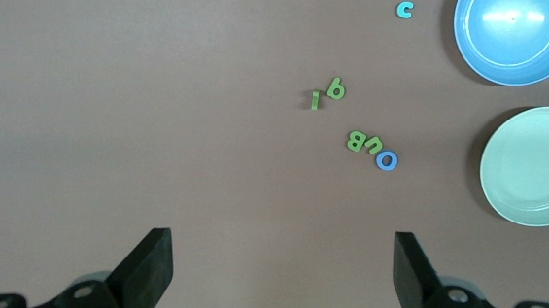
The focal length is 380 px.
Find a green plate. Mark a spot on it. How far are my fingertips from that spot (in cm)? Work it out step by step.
Where the fingertips would meet: at (283, 250), depth ≈ 16.4 cm
Green plate: at (544, 157), depth ≈ 61.0 cm
Forward = object depth − fingertip depth = 61.0 − 16.4 = 44.6 cm
Right of the fingertips ≈ 39.8 cm
Down from the fingertips ≈ 1.9 cm
Total distance = √(forward² + right² + down²) = √(44.6² + 39.8² + 1.9²) = 59.8 cm
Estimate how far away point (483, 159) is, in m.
0.590
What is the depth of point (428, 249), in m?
0.643
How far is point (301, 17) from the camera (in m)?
0.584
